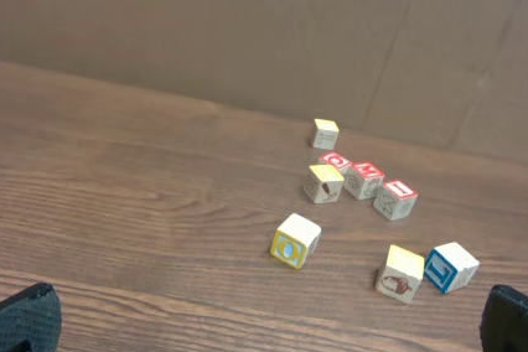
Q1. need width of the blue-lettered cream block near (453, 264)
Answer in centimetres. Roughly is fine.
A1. 4 cm

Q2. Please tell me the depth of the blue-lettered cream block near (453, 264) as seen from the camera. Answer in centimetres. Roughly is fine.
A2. 34 cm

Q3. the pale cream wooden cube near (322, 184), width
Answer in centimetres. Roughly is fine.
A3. 4 cm

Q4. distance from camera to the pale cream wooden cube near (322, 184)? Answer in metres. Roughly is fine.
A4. 0.42 m

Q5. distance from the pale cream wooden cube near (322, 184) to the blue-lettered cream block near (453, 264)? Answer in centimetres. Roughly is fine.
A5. 14 cm

